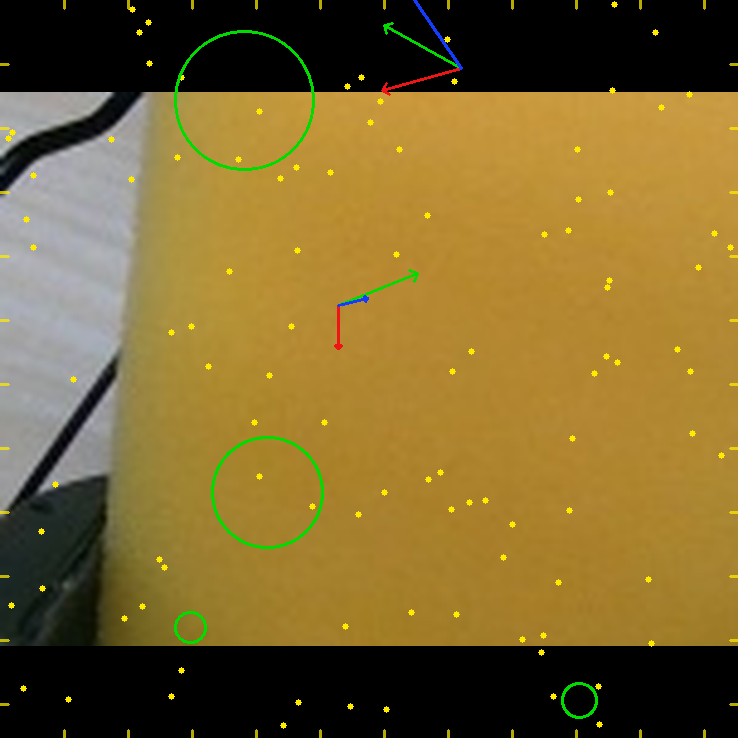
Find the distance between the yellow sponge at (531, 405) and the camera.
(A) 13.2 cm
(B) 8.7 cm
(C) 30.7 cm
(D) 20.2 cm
(B)
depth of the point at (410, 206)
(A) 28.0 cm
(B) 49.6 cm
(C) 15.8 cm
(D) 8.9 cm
(D)
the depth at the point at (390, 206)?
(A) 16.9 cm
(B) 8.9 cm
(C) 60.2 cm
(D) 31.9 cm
(B)
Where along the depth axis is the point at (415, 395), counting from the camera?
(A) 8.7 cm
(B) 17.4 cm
(A)
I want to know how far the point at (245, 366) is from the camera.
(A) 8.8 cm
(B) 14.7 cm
(A)
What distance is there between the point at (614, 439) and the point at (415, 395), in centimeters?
1.7 cm
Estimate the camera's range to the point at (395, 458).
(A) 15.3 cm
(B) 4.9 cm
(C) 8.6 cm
(C)
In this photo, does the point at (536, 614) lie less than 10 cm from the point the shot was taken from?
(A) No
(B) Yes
(B)
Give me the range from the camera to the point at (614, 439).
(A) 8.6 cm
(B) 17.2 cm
(A)
